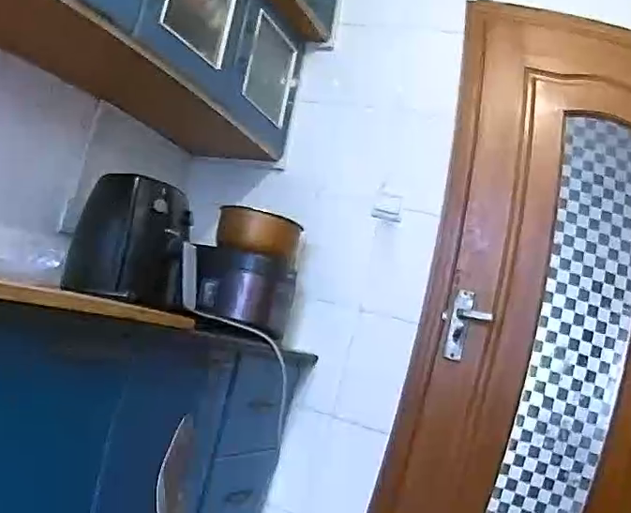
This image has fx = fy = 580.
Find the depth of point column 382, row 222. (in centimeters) 159.3 centimeters, roughly.
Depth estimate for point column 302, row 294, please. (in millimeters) 1618 millimeters from the camera.
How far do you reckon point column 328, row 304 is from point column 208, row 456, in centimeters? Roughly 58.2 centimeters.
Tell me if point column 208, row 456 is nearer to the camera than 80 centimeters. no
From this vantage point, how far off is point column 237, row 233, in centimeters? Somewhere near 147.2 centimeters.
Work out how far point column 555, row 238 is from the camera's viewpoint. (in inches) Roughly 56.4 inches.
